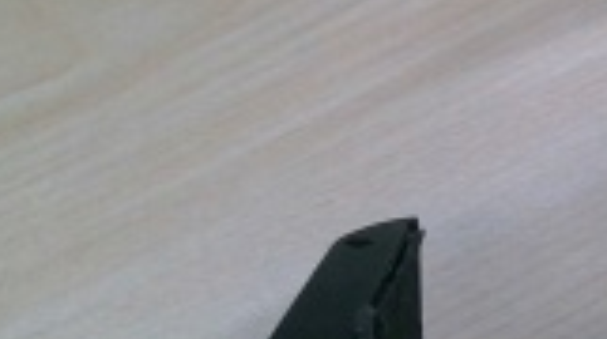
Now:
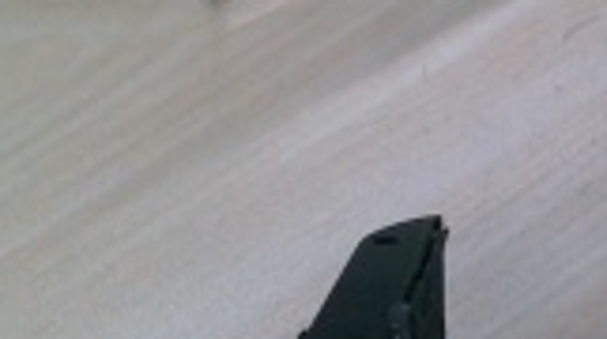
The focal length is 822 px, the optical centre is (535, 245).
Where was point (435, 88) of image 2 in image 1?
out of view
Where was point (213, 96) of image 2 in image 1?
[484, 5]
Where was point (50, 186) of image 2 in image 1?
[328, 72]
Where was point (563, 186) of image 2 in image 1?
out of view
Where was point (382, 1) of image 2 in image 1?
out of view
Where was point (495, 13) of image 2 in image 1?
out of view
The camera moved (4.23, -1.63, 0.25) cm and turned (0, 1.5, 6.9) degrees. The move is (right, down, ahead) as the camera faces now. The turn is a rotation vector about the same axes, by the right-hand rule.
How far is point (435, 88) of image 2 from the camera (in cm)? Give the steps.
Match in image 1: out of view, so can't triangulate
Depth ≈ 15.8 cm
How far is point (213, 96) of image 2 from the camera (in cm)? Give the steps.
Match in image 1: (484, 5)
Lens distortion: small
Corrected for the turn = (484, 5) rotated by (0, -1.5, -6.9) degrees = (434, 14)
Parallax in x = 434 - 213 = 221 px
Pixels from centre = 434 - 535 = -101 px
Depth = (focal length · move right - pixels from centre · move ahead) / parallax = (822 · 4.23 - (-101) · 0.25) / 221 = (3477.06 - (-25.25)) / 221 = 3502.31 / 221 = 15.8 cm
